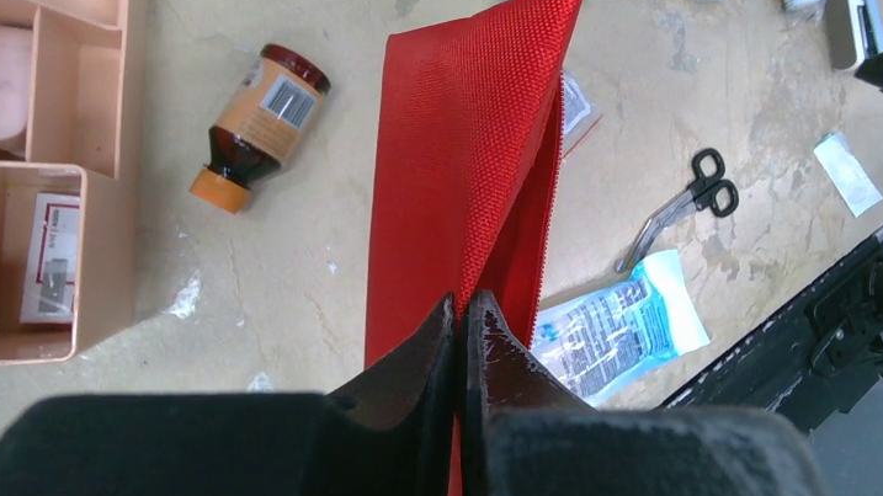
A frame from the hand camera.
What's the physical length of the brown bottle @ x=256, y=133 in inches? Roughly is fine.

4

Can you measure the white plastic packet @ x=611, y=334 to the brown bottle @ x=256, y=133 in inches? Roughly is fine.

11

